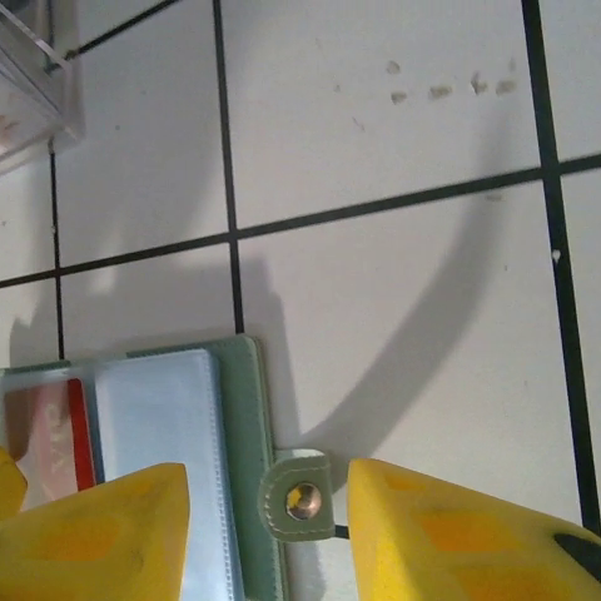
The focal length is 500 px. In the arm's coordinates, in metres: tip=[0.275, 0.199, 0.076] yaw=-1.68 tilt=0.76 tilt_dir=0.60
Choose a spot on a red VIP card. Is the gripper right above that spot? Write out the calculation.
Red VIP card: at (45, 416)
Going straight down, the gripper lands at: (382, 433)
Offset right in the image: about -0.145 m
Offset up in the image: about -0.001 m
Image right, in the arm's axes = (cos(yaw), sin(yaw)) = (cos(-1.68), sin(-1.68)) = (-0.109, -0.994)
Image up, in the arm's axes = (-sin(yaw), cos(yaw)) = (0.994, -0.109)
Move = offset right * image right + offset up * image up = -0.145 * (-0.109, -0.994) + (-0.001) * (0.994, -0.109) = (0.015, 0.144) m
New position = tip + move = (0.275, 0.199) + (0.015, 0.144) = (0.290, 0.343) m
Length of the move = sqrt(0.015^2 + 0.144^2) = 0.145 m
Lined up (within 0.02 m)? 0.145 >= 0.02, so no
